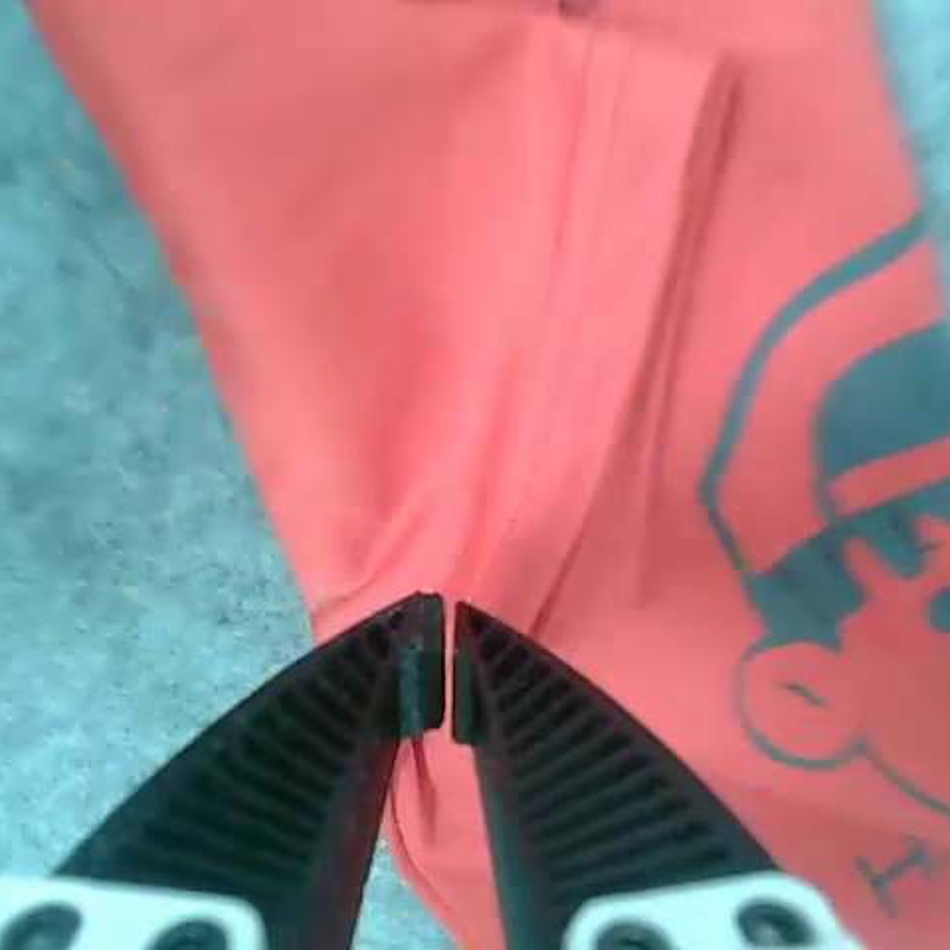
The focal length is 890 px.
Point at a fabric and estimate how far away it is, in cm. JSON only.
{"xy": [563, 291], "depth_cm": 14.8}
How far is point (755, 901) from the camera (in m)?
0.074
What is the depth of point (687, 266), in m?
0.148
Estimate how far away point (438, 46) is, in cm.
13.5
